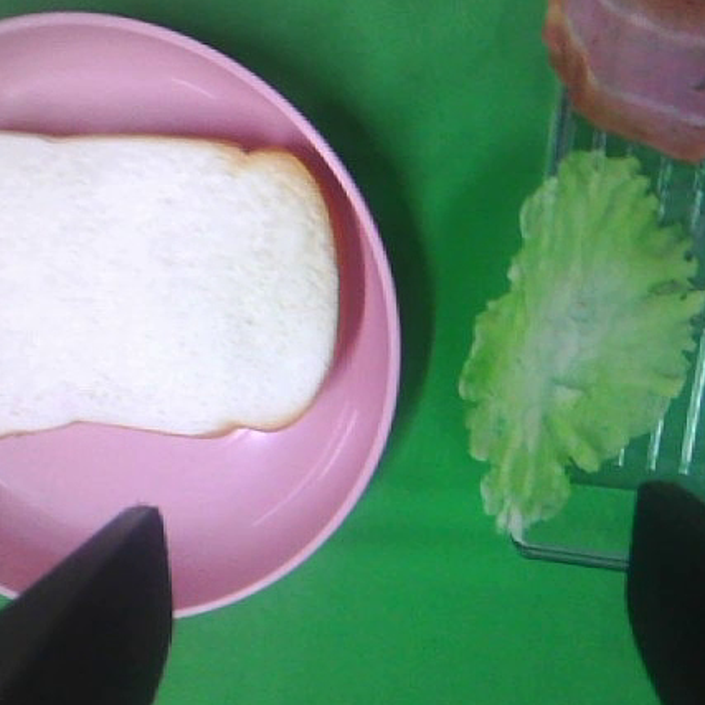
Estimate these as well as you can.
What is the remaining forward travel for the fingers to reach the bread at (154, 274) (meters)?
0.16
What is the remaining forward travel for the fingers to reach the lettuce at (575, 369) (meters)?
0.14
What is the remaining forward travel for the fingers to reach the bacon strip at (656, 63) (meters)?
0.17
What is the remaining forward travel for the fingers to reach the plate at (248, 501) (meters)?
0.16
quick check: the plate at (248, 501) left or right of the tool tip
left
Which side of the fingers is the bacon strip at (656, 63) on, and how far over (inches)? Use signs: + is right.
3
